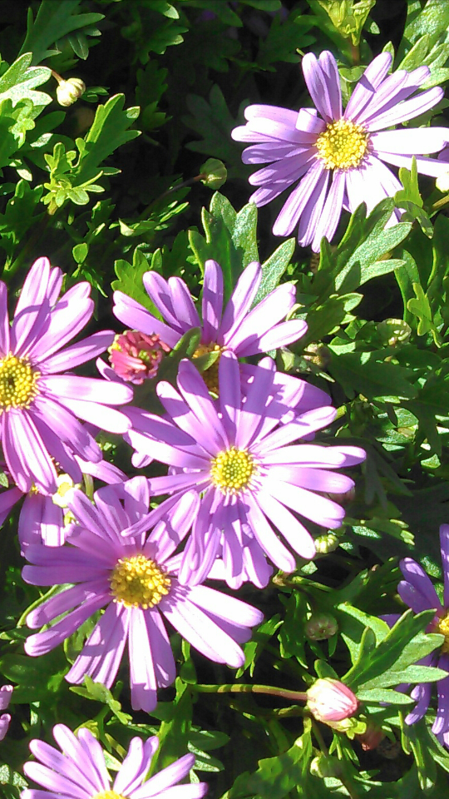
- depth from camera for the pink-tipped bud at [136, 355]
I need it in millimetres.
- 156 mm.
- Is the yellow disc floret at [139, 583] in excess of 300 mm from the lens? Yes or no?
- No.
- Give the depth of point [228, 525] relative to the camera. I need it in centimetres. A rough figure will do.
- 17 cm.
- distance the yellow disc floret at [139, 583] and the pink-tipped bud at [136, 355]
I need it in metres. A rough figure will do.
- 0.04 m.
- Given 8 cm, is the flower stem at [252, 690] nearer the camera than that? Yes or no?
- No.
